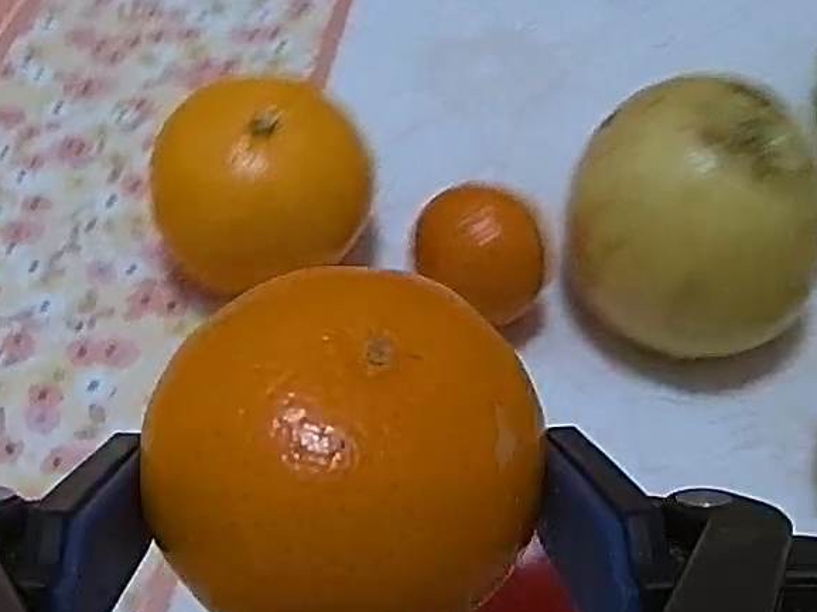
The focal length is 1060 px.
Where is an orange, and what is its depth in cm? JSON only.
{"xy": [341, 444], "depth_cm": 12.4}
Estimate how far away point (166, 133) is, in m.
0.27
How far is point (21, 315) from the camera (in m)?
0.28
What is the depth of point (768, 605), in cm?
8.2
